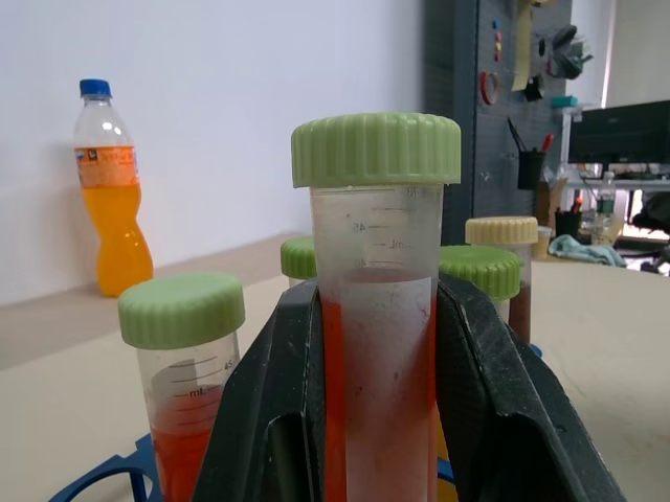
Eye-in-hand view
Operator: Can I get the width of the pale green ribbed cap at 363,149?
Robot: 0.5 inches
